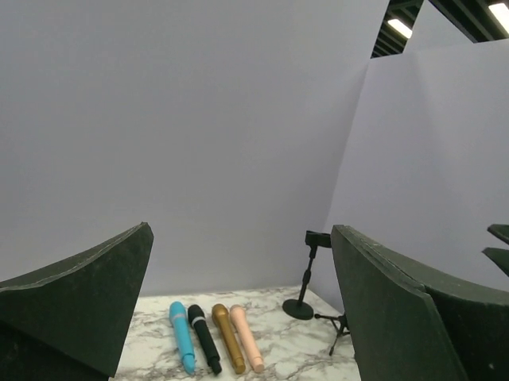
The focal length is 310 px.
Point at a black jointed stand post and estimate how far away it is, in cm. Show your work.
Position in the image: (297, 309)
Opposite edges: (295, 317), (318, 232)
Span in the image = sqrt((318 - 295)**2 + (317 - 232)**2) = 88 px
Real span ~ 29.2 cm
Depth = focal length * real span / span in the image = 310 * 29.2 / 88 = 102.9 cm
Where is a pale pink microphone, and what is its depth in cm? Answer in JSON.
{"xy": [237, 313], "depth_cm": 89.3}
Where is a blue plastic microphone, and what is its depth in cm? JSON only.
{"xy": [177, 309], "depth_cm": 84.3}
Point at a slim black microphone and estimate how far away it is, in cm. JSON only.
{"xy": [195, 313], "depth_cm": 85.1}
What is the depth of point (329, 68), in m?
1.079
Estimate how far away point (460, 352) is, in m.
0.058
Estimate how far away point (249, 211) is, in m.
1.065
